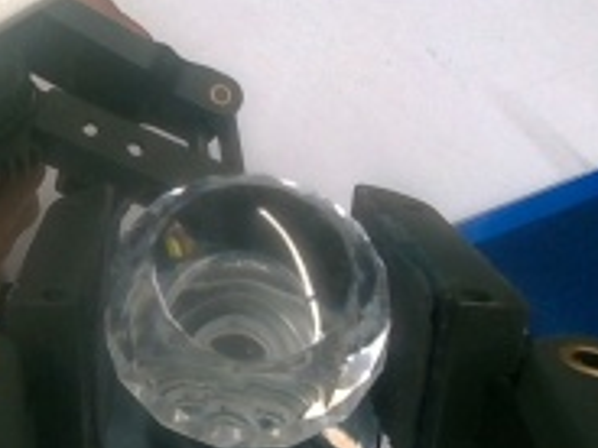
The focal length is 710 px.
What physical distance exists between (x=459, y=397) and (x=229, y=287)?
0.094 ft

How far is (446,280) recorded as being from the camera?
0.267 feet

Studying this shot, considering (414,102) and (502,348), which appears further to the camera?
(414,102)

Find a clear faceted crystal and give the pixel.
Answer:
[245, 313]

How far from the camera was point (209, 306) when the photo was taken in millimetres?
86

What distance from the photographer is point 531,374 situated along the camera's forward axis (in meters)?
0.075

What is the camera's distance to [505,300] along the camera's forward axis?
0.079 metres

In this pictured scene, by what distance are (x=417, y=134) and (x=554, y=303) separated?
3.53 inches

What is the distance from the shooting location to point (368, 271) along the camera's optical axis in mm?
88

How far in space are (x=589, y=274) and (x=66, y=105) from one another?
0.169 metres

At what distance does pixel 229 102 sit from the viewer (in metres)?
0.149

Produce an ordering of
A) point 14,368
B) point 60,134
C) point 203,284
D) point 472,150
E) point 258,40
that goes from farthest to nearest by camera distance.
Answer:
1. point 258,40
2. point 472,150
3. point 60,134
4. point 203,284
5. point 14,368

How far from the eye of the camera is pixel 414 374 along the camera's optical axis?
8.5 centimetres

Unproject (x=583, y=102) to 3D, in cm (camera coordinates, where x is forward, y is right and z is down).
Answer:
(30.1, 11.0, -4.8)

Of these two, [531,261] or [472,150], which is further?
[472,150]

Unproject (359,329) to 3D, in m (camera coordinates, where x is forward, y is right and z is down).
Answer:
(0.086, 0.007, 0.012)

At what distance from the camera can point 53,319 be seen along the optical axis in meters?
0.071
